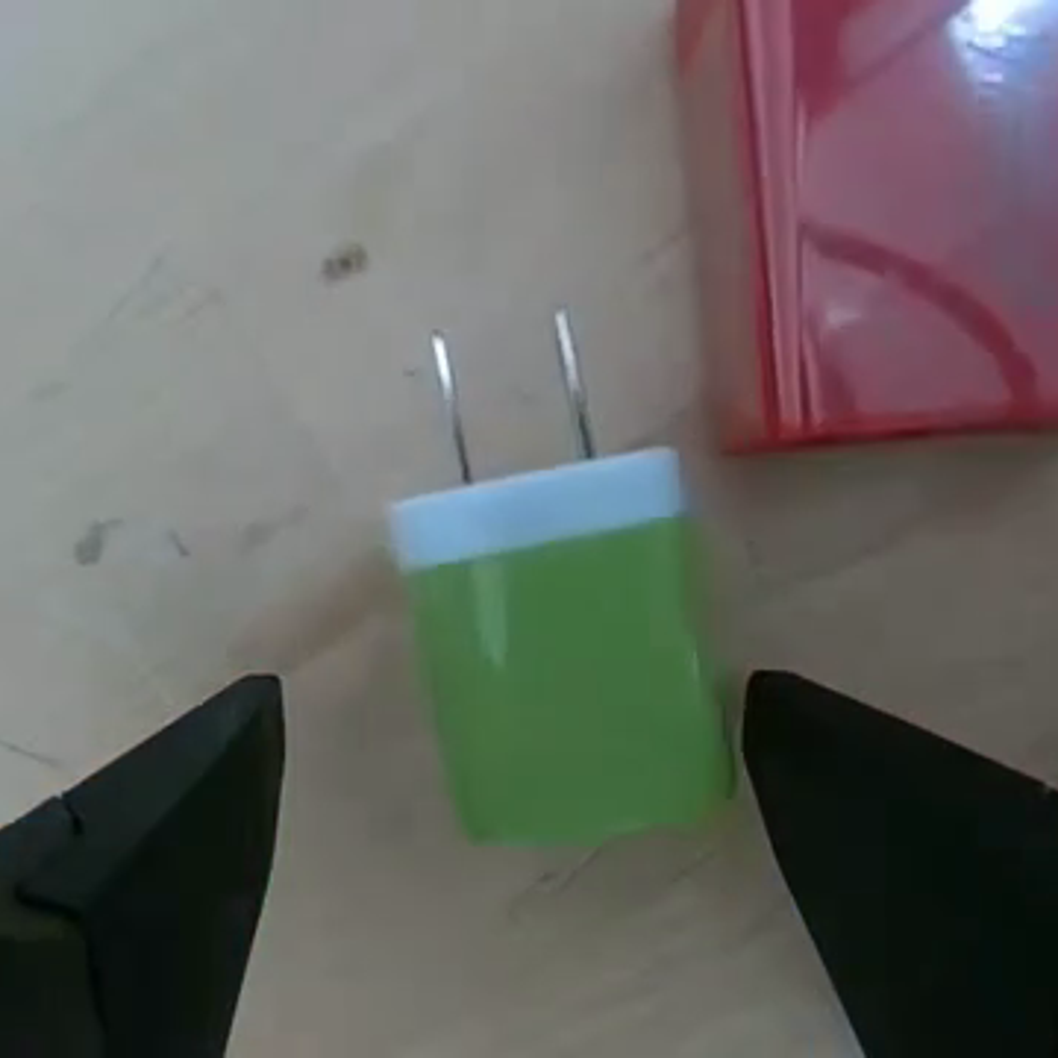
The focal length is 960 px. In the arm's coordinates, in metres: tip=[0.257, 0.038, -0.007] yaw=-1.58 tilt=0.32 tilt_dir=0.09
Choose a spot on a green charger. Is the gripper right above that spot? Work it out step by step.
Green charger: at (562, 677)
Where the gripper would land: (510, 704)
Offset right in the picture ≈ 0.005 m
Offset up in the picture ≈ 0.005 m
Picture right, in the arm's axes = (cos(yaw), sin(yaw)) = (cos(-1.58), sin(-1.58)) = (-0.009, -1.000)
Picture up, in the arm's axes = (-sin(yaw), cos(yaw)) = (1.000, -0.009)
Move = offset right × picture right + offset up × picture up = 0.005 × (-0.009, -1.000) + 0.005 × (1.000, -0.009) = (0.005, -0.005) m
Goal = tip + move = (0.257, 0.038) + (0.005, -0.005) = (0.262, 0.033) m
Distance to move = √(0.005² + (-0.005)²) = 0.007 m
Lined up (within 0.02 m)? 0.007 < 0.02, so yes
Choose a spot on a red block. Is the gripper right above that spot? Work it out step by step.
Red block: at (959, 204)
Where the gripper would land: (510, 704)
Offset right in the picture ≈ 0.042 m
Offset up in the picture ≈ 0.050 m
Picture right, in the arm's axes = (cos(yaw), sin(yaw)) = (cos(-1.58), sin(-1.58)) = (-0.009, -1.000)
Picture up, in the arm's axes = (-sin(yaw), cos(yaw)) = (1.000, -0.009)
Move = offset right × picture right + offset up × picture up = 0.042 × (-0.009, -1.000) + 0.050 × (1.000, -0.009) = (0.050, -0.042) m
Goal = tip + move = (0.257, 0.038) + (0.050, -0.042) = (0.307, -0.004) m
Distance to move = √(0.050² + (-0.042)²) = 0.065 m
Lined up (within 0.02 m)? 0.065 ≥ 0.02, so no
